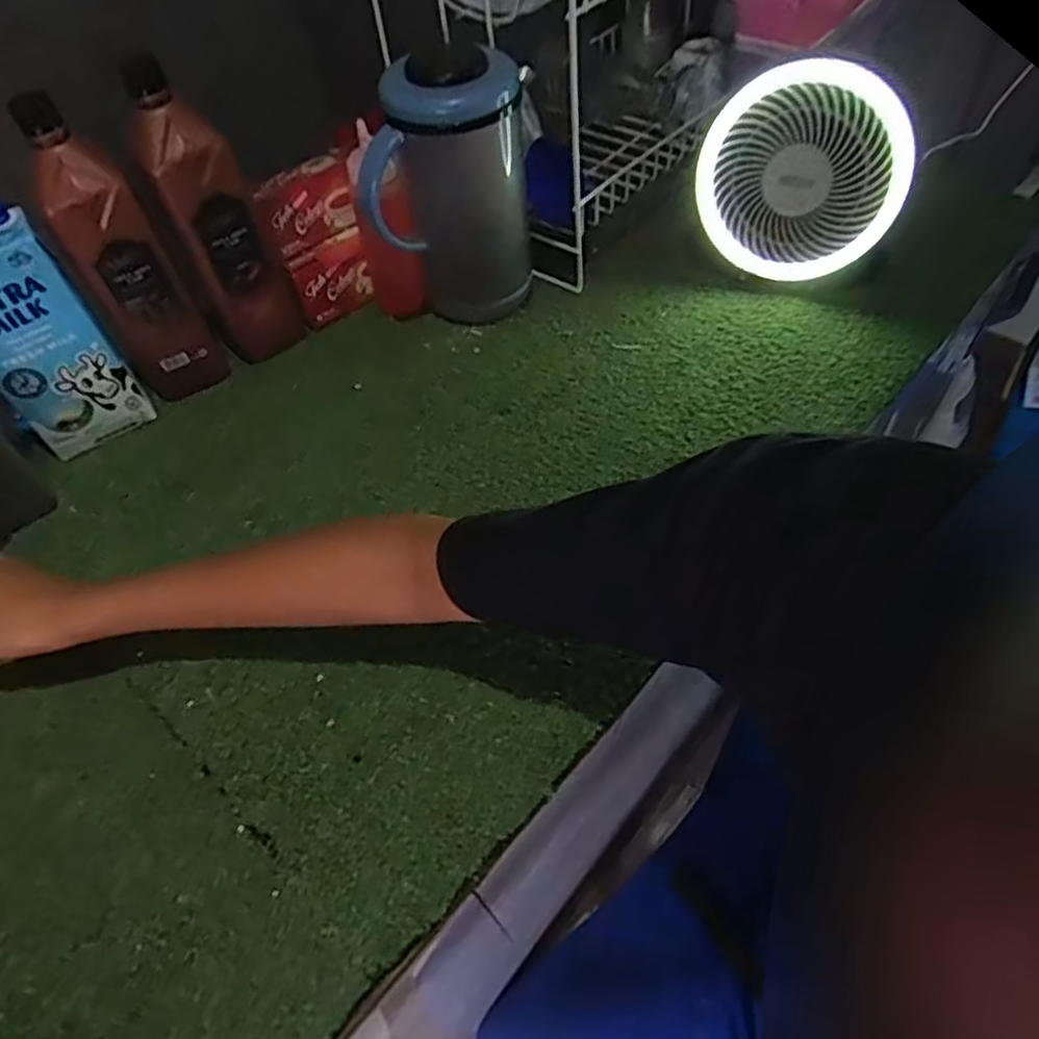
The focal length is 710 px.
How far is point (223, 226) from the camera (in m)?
0.618
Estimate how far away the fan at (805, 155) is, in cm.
65.7
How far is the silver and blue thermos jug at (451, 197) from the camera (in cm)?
67.7
